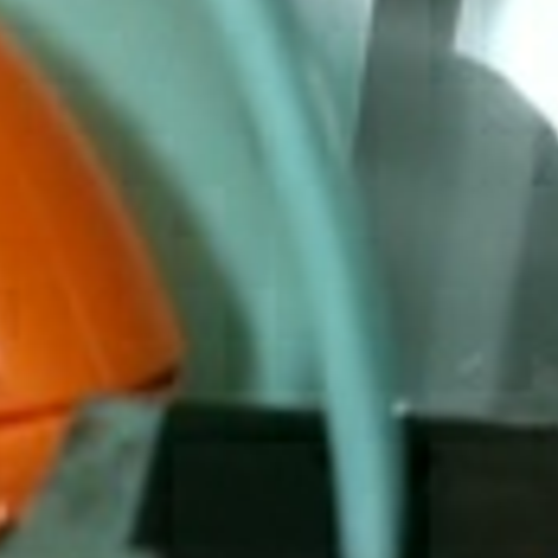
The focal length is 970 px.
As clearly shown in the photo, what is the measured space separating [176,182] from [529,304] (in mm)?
76

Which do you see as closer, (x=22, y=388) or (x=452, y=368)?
(x=22, y=388)

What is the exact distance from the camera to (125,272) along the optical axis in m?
0.145

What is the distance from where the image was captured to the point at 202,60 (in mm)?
159

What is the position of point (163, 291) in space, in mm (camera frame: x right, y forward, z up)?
(-18, 155, -2)

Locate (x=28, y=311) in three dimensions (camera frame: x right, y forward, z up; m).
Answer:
(-0.035, 0.138, -0.005)

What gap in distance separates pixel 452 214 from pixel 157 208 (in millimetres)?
65

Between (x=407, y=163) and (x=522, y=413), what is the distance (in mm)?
56

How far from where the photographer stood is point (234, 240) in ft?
0.529

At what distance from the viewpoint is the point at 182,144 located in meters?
0.162

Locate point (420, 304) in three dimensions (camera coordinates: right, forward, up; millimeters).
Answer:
(30, 204, -5)

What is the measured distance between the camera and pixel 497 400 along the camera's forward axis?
195mm

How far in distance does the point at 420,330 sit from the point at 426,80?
51 mm

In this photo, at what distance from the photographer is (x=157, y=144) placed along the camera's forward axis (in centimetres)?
16.4

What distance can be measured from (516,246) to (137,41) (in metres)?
0.083

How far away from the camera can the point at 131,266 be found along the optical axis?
0.483 feet

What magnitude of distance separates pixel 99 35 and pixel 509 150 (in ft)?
0.261

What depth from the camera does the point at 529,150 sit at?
0.616 ft

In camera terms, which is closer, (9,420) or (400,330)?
(9,420)

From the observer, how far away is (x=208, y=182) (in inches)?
6.36

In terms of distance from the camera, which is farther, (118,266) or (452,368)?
(452,368)
